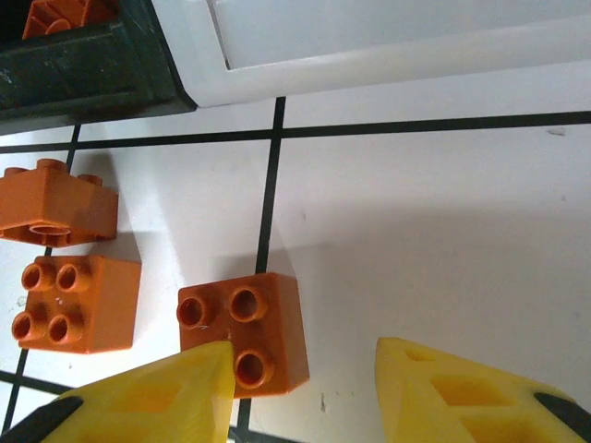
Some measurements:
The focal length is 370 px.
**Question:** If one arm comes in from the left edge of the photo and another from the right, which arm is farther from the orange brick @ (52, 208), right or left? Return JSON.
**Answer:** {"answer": "right"}

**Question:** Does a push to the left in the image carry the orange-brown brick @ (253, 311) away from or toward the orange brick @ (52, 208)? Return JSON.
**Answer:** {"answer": "toward"}

